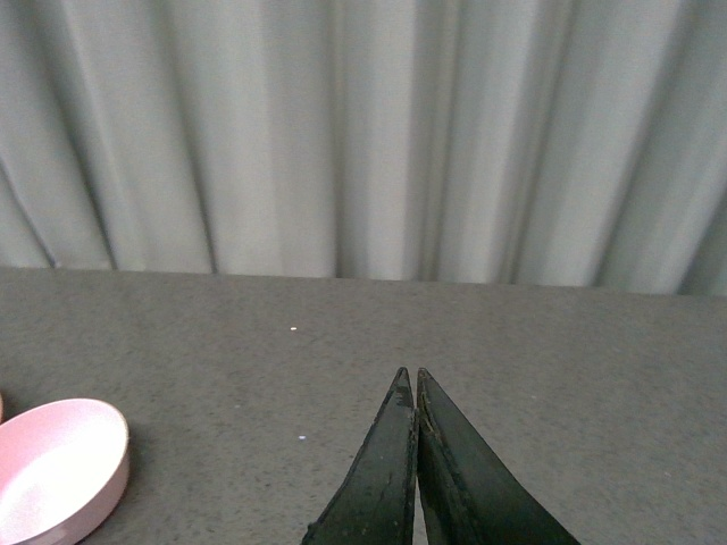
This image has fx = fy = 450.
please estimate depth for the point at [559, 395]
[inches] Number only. 17.9
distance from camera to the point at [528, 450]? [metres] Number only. 0.402
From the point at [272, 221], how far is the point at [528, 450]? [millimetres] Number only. 393
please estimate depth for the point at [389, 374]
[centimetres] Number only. 47.8
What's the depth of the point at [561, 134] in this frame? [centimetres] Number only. 56.0
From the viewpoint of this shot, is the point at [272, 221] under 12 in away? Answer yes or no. No
